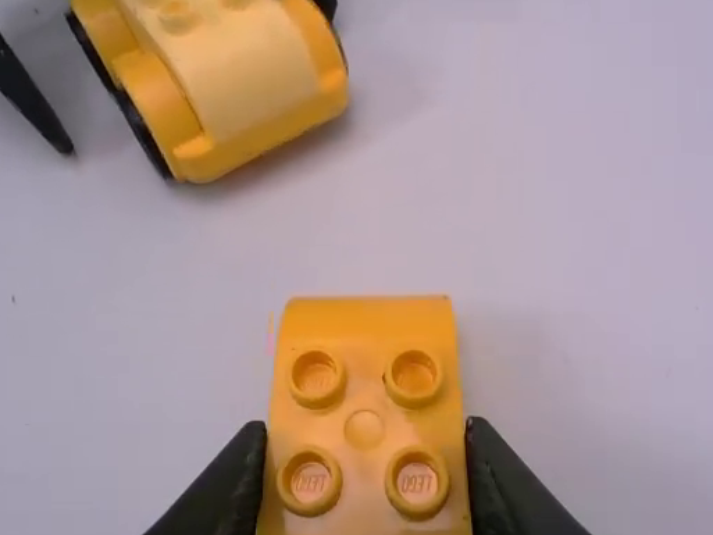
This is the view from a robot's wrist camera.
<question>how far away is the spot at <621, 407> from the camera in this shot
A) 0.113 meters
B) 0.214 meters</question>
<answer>A</answer>
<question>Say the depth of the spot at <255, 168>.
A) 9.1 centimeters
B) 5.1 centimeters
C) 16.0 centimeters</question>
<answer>C</answer>
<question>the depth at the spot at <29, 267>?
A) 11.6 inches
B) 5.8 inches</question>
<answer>B</answer>
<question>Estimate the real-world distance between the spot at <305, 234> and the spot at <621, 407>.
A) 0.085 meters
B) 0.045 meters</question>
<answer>A</answer>
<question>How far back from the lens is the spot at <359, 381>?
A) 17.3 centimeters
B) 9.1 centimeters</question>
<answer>B</answer>
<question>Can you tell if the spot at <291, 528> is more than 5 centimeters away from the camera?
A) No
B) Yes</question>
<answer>B</answer>
